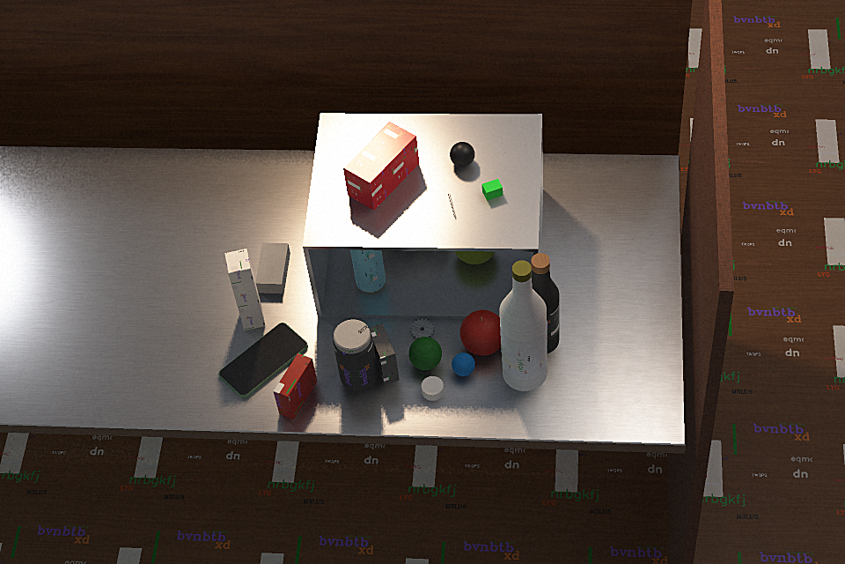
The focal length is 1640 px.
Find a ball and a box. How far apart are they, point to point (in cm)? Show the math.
Ball: at (425, 353), depth ≈ 276.6 cm
Box: at (295, 386), depth ≈ 272.4 cm
Offset across the image ≈ 22.2 cm
Depth offset = 276.6 − 272.4 = 4.2 cm
Straight-line distance = √(offset across the image² + depth offset²) = √(22.2² + 4.2²) = 22.6 cm
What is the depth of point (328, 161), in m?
2.822
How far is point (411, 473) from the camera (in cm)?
359.6
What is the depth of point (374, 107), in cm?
322.3
